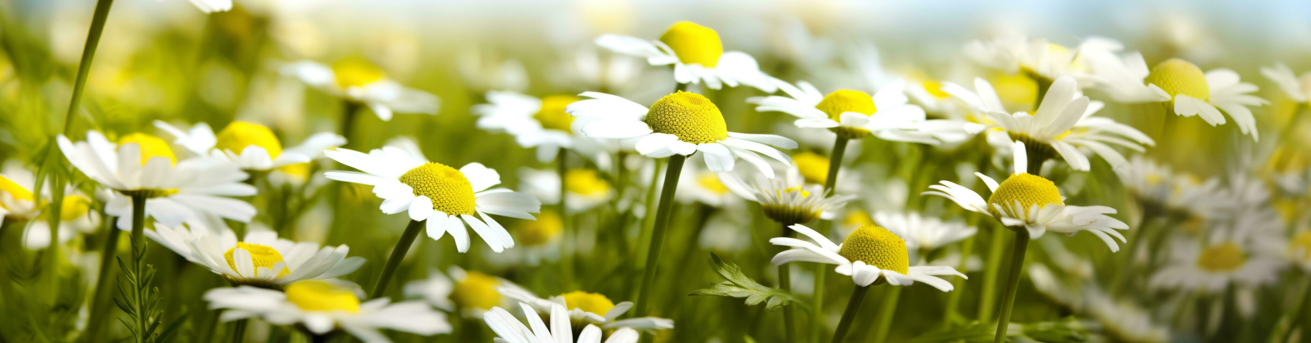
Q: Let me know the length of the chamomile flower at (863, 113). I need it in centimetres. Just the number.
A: 2.9
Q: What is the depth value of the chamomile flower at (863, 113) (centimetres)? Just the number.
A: 11.9
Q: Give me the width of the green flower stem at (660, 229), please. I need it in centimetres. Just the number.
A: 0.2
